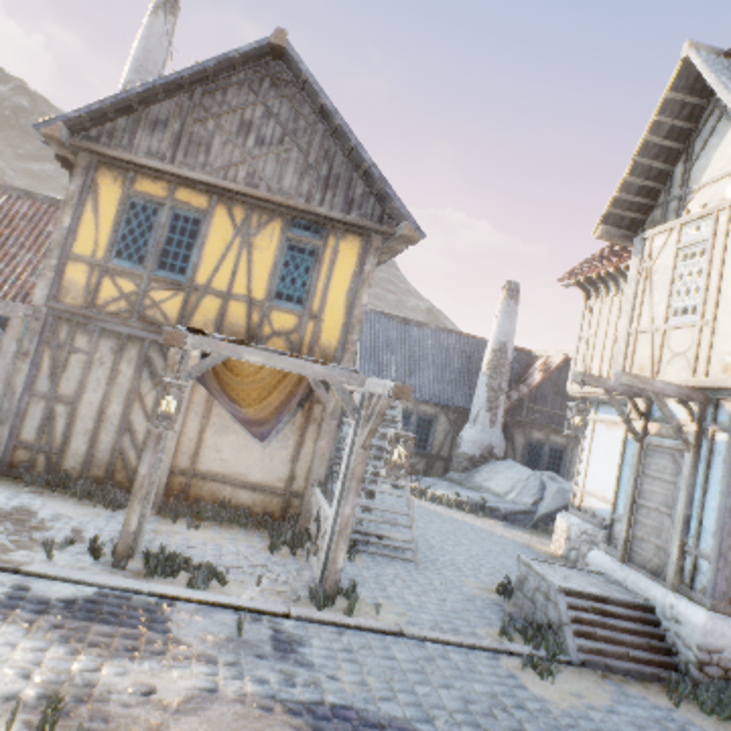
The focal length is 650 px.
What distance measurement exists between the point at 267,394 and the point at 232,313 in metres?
1.67

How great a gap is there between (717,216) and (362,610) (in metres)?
8.08

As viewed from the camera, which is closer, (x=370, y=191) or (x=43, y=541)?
(x=43, y=541)

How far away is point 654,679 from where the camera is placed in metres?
9.07

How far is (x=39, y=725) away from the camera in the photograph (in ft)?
15.8

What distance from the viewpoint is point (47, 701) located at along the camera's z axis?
5080 millimetres

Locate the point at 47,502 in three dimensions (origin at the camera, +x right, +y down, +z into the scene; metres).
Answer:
(-5.02, 2.09, 10.63)

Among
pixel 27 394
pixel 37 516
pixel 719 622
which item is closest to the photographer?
pixel 719 622

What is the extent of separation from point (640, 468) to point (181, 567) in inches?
299

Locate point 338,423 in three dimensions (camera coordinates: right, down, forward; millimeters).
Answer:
(-537, 1040, 12800)

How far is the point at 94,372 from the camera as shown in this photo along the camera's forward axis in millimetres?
11833

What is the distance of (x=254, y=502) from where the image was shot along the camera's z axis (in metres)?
12.5

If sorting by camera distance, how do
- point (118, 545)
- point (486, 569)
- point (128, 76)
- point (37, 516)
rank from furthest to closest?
point (128, 76)
point (486, 569)
point (37, 516)
point (118, 545)

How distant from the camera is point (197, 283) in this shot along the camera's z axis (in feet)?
39.8

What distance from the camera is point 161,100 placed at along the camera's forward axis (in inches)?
459

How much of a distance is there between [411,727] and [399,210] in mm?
8481

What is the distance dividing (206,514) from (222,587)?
132 inches

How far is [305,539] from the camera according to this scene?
11.6 m

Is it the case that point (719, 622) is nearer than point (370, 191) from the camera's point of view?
Yes

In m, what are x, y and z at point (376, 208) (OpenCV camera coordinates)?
(0.21, -3.16, 12.57)

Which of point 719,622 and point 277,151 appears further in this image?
point 277,151

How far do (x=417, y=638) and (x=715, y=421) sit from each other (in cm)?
535

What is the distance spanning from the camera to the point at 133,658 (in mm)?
6278
